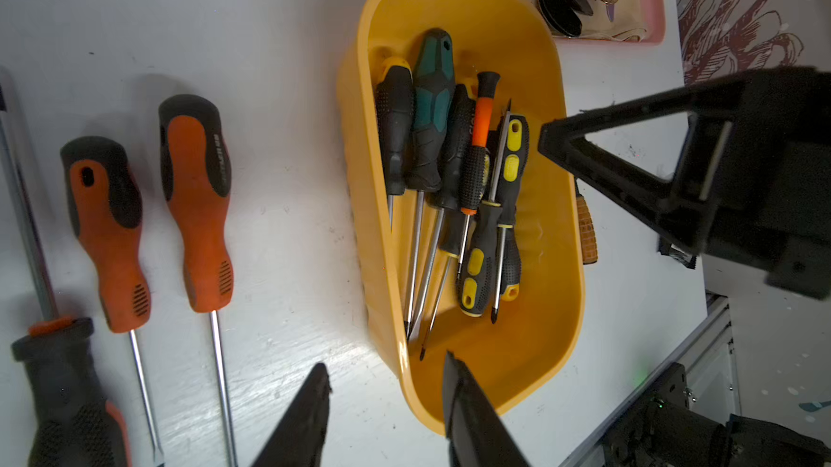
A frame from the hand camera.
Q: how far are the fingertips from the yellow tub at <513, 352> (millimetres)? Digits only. 178
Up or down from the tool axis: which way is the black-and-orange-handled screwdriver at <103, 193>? up
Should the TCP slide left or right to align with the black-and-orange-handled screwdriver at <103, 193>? left
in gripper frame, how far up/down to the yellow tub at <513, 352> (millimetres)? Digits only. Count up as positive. -115
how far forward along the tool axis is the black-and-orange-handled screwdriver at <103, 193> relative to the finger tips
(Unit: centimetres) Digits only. 5.9
